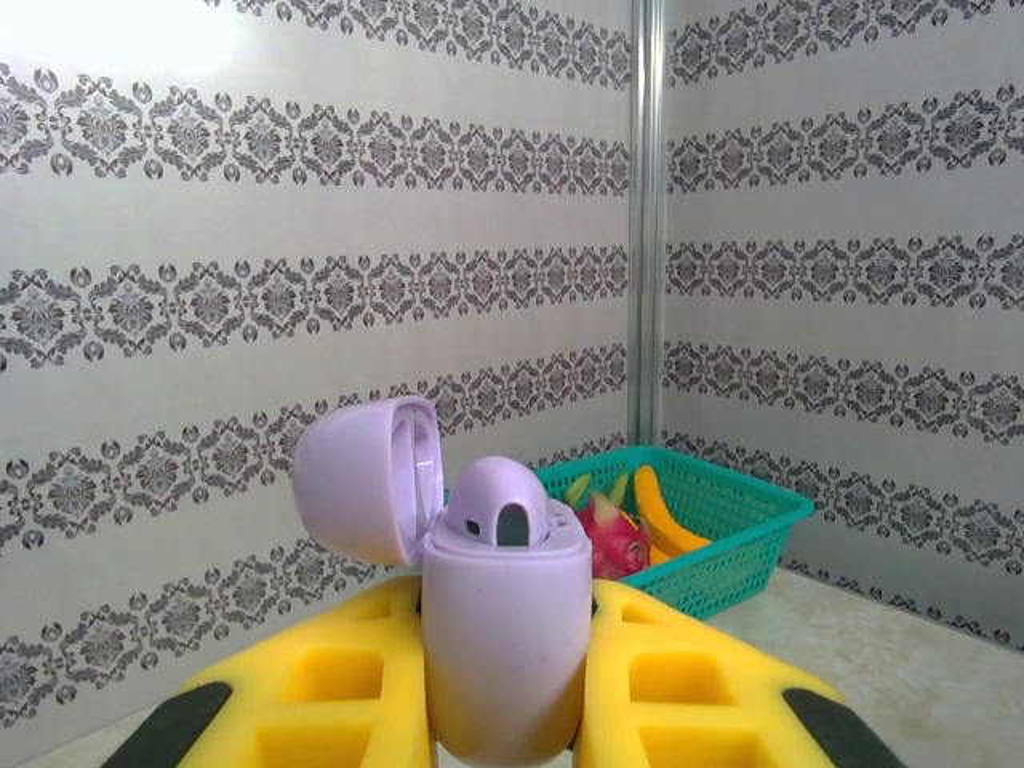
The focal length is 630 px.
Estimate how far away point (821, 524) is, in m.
0.77
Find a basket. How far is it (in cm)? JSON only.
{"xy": [738, 511], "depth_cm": 71.7}
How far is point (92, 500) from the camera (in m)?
0.49
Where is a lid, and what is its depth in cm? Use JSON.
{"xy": [368, 472], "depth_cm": 7.5}
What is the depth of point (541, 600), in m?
0.07
